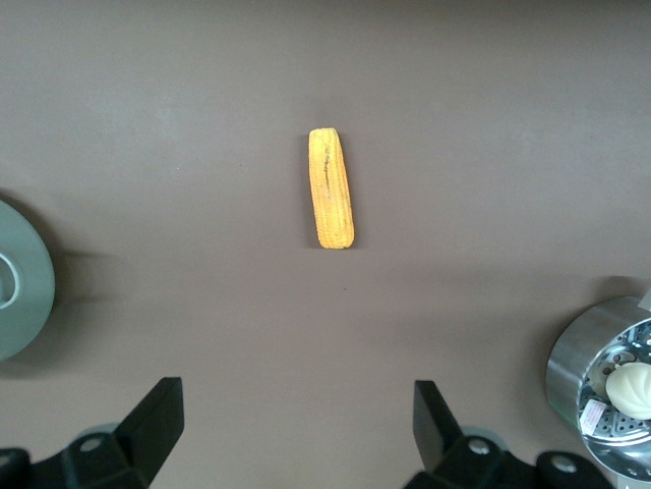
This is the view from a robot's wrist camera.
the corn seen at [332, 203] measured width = 4.9 cm
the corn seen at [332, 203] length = 15.1 cm
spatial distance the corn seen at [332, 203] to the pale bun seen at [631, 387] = 49.1 cm
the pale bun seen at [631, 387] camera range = 54.6 cm
